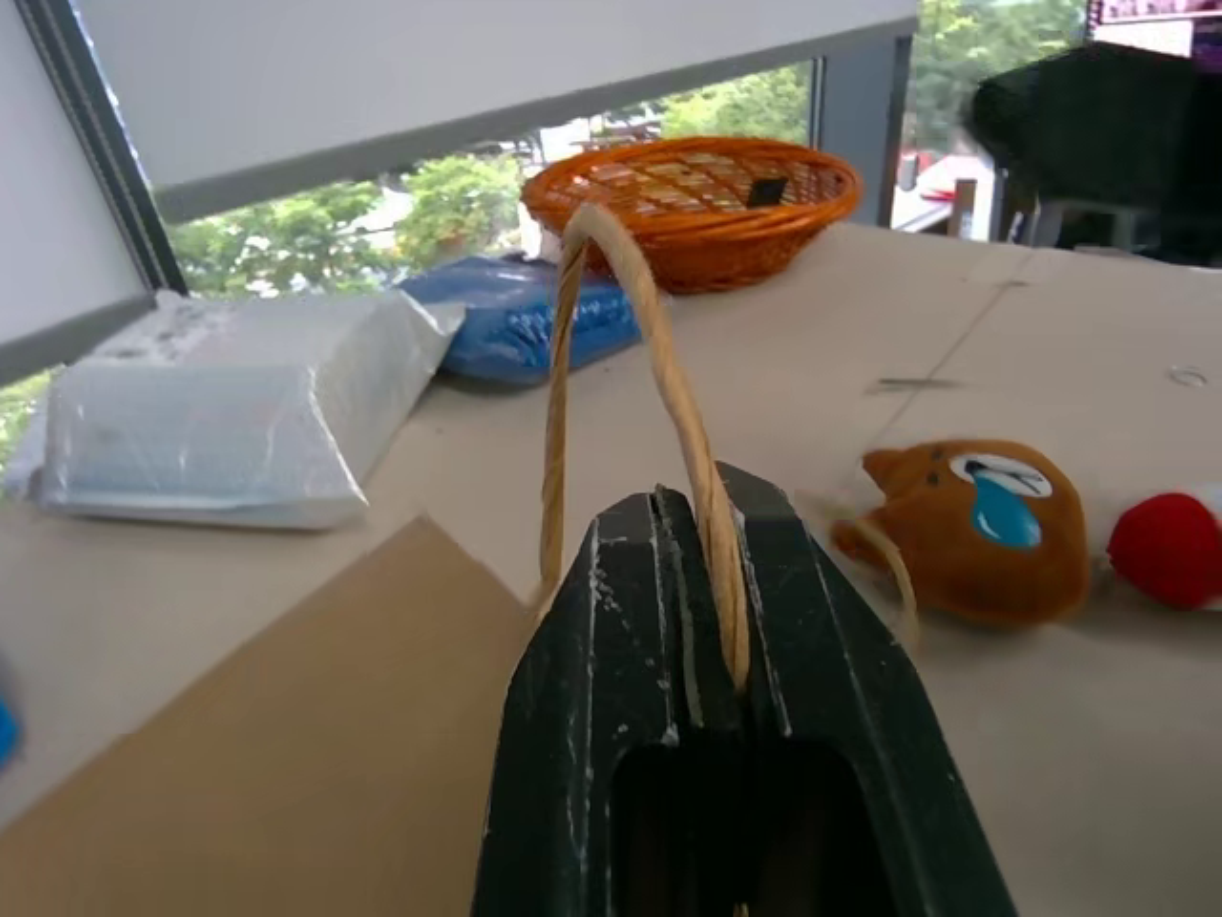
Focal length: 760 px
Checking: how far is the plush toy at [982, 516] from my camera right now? That's 28.4 cm.
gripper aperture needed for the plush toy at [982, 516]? Somewhere near 7.1 cm.
